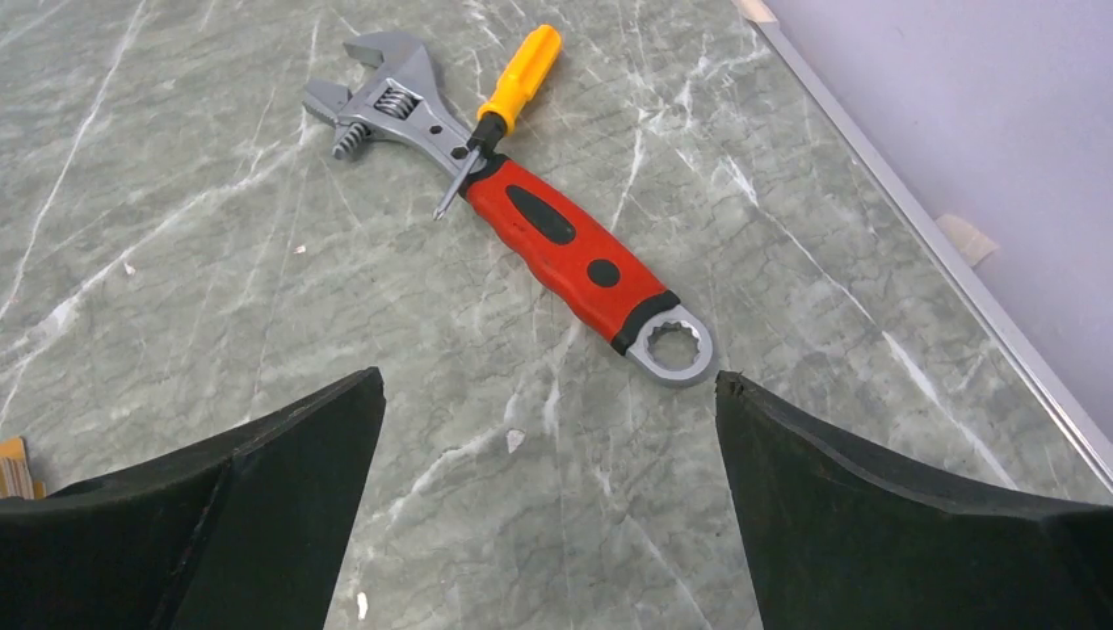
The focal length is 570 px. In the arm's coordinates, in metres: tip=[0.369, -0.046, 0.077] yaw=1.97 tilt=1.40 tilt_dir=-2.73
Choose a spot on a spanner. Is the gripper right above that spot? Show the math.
Spanner: pixel (582, 263)
Spot straight below the gripper: (559, 459)
Offset right in the image: about 0.009 m
Offset up in the image: about 0.076 m
Image right, in the arm's axes = (cos(yaw), sin(yaw)) = (cos(1.97), sin(1.97)) = (-0.389, 0.921)
Image up, in the arm's axes = (-sin(yaw), cos(yaw)) = (-0.921, -0.389)
Move = offset right * image right + offset up * image up = 0.009 * (-0.389, 0.921) + 0.076 * (-0.921, -0.389) = (-0.073, -0.021) m
Target = tip + move = (0.369, -0.046) + (-0.073, -0.021) = (0.296, -0.067) m
Distance to move = sqrt((-0.073)^2 + (-0.021)^2) = 0.076 m
Lined up (within 0.02 m)? 0.076 >= 0.02, so no
